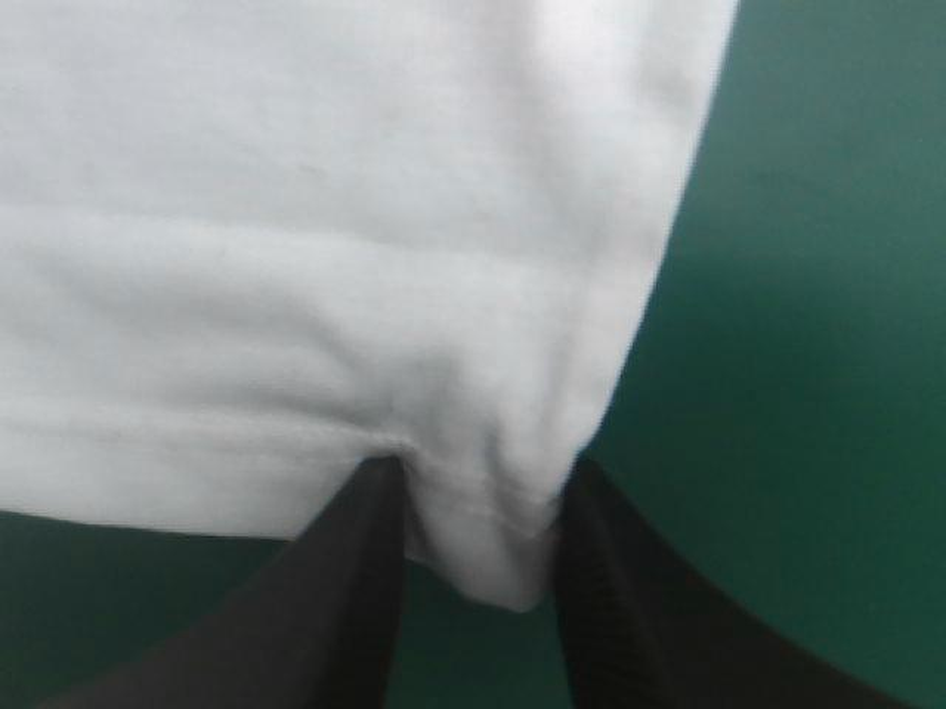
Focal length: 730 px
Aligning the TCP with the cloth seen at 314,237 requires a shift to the left.
